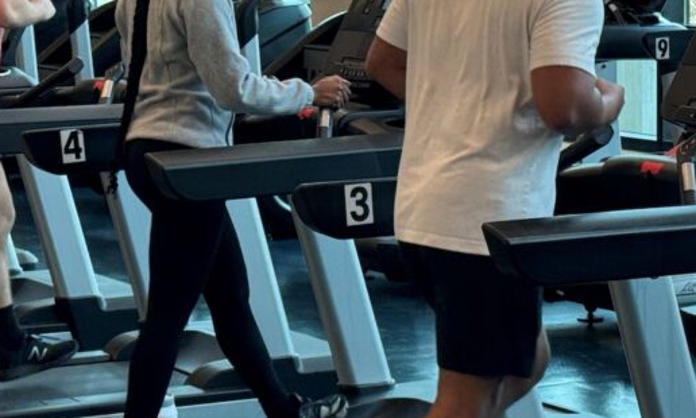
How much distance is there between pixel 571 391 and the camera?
4.97 metres

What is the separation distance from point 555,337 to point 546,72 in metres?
3.07

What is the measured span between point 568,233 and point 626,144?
6.32 metres

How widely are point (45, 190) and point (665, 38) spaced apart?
6.08ft

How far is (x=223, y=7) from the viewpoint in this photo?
135 inches

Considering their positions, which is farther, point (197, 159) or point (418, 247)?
point (197, 159)

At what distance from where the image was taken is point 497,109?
274cm

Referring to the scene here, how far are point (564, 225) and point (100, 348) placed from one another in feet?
9.22

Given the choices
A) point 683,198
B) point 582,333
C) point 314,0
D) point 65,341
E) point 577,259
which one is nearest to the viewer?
point 577,259

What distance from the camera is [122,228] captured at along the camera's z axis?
15.8 feet

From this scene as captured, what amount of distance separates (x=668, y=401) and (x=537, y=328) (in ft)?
2.30

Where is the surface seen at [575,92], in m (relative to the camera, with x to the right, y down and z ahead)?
(0.34, -0.17, 2.66)

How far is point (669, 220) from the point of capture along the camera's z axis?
9.17 ft

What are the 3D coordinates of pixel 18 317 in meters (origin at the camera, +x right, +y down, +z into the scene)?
(-0.99, 0.33, 5.40)

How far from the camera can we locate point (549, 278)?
103 inches

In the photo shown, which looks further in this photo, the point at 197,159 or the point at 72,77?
the point at 72,77

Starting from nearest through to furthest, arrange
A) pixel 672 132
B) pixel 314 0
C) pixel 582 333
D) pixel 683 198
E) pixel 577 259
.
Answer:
pixel 577 259 < pixel 683 198 < pixel 582 333 < pixel 672 132 < pixel 314 0

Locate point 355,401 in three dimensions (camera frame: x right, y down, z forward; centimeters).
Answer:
(2, 44, 416)

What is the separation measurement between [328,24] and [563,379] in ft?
4.46

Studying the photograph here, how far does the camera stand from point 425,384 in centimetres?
416

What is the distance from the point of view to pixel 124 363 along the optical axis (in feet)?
16.0

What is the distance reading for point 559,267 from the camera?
2612 mm

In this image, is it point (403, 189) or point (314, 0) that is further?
point (314, 0)
